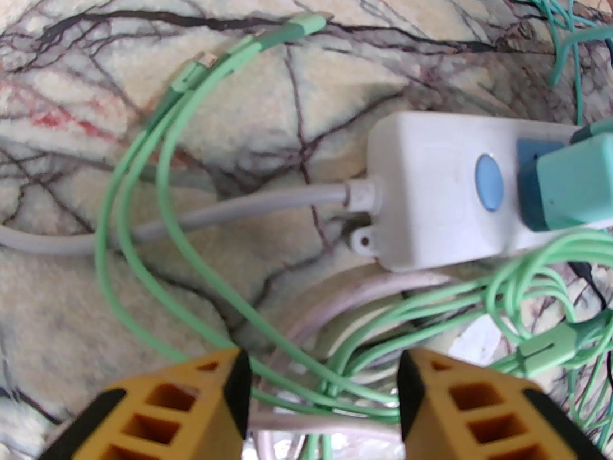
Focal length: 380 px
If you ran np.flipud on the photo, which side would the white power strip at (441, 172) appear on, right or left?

right

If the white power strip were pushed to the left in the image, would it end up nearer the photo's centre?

yes

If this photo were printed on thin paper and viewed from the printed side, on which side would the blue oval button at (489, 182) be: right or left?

right

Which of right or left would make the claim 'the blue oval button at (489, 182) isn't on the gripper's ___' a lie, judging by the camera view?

right

